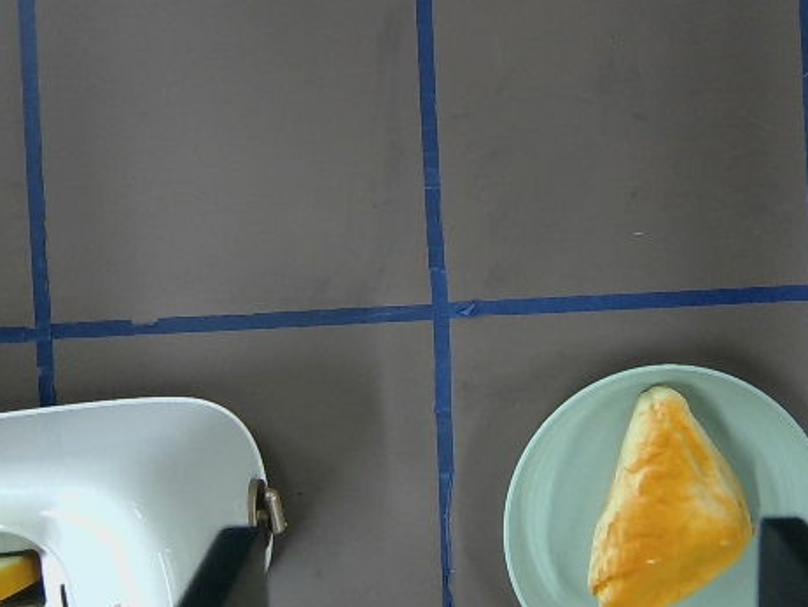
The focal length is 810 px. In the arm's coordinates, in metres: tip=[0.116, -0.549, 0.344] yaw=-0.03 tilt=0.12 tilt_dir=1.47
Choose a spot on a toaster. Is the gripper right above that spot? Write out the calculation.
Toaster: pixel (76, 471)
Where the gripper would land: (463, 354)
Error right in the image: about -0.175 m
Error up in the image: about -0.032 m
Image right, in the arm's axes = (cos(yaw), sin(yaw)) = (cos(-0.03), sin(-0.03)) = (1.000, -0.030)
Image up, in the arm's axes = (-sin(yaw), cos(yaw)) = (0.030, 1.000)
Move = error right * image right + error up * image up = -0.175 * (1.000, -0.030) + (-0.032) * (0.030, 1.000) = (-0.176, -0.027) m
Goal = tip + move = (0.116, -0.549) + (-0.176, -0.027) = (-0.060, -0.576) m
Distance to move = sqrt((-0.176)^2 + (-0.027)^2) = 0.178 m
Lined up (within 0.02 m)? 0.178 >= 0.02, so no
